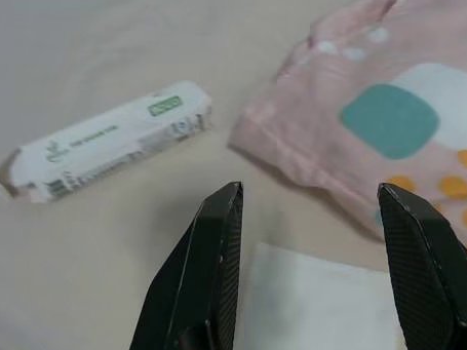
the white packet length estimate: 15.9 cm
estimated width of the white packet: 4.3 cm
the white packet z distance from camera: 30.3 cm
